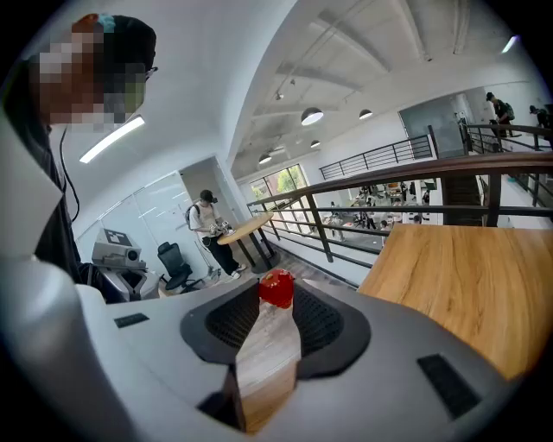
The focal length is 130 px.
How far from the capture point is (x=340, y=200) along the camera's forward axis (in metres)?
6.053

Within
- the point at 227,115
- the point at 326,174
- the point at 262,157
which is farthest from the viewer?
the point at 326,174

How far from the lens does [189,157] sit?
1883mm

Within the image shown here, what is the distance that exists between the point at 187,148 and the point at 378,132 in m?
5.177

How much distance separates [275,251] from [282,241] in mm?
203

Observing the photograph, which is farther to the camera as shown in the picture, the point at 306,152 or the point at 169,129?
the point at 306,152

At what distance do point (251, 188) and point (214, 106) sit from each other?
126.95 inches

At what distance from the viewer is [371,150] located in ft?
11.612

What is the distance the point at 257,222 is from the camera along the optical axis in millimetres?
1592

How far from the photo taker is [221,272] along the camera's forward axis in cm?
211.9

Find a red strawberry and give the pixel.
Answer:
(276,287)

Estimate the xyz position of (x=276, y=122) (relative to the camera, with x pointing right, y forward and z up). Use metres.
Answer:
(-0.059, 3.343, 2.835)

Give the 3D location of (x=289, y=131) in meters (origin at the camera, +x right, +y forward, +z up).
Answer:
(0.391, 4.159, 3.096)

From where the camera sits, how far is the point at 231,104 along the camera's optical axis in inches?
45.17

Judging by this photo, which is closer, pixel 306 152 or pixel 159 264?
pixel 159 264

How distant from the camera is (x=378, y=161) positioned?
138.56 inches

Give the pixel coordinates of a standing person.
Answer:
(206,220)

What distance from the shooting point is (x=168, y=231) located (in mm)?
1808

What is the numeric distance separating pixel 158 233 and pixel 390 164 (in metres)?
6.140
